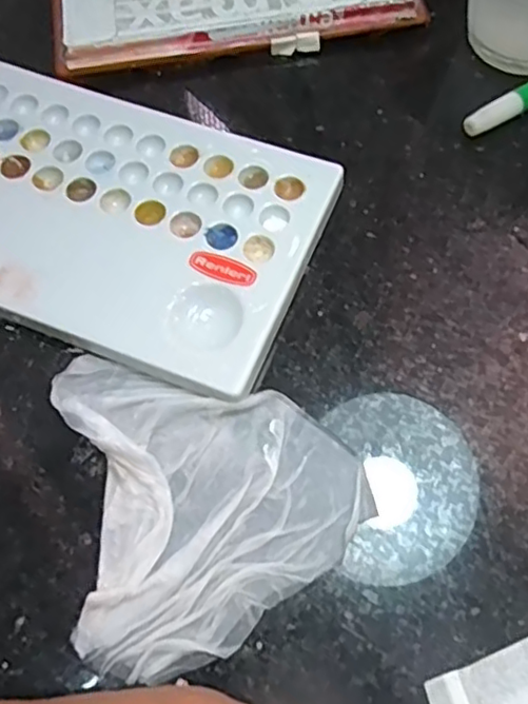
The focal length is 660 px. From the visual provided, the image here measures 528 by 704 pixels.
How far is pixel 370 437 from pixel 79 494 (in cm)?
8.8

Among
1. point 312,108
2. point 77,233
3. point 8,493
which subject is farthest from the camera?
point 312,108

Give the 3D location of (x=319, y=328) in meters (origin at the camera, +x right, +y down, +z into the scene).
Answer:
(0.018, -0.008, 0.218)

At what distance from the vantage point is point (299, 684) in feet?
0.582

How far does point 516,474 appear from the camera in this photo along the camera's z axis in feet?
0.640

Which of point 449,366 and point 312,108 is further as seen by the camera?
point 312,108

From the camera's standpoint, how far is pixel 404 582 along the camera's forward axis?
0.185 metres

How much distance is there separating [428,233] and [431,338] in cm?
4.1

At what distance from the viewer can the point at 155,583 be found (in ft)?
0.618

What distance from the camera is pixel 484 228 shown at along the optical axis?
230mm

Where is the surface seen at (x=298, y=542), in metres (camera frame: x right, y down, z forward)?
(0.010, 0.054, 0.191)

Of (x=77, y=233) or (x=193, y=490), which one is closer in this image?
(x=193, y=490)

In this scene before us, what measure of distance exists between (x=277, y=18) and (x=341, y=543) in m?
0.203

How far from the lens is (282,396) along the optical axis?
0.678 ft

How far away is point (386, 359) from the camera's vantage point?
0.212 meters

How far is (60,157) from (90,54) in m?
0.052

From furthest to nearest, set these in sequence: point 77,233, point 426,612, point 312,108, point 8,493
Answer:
point 312,108 → point 77,233 → point 8,493 → point 426,612

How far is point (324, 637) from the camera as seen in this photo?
0.595 feet

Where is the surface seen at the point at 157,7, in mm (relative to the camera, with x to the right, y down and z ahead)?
(-43, -140, 263)

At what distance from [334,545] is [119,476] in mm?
65

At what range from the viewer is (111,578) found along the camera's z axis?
189mm

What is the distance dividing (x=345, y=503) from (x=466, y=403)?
50mm
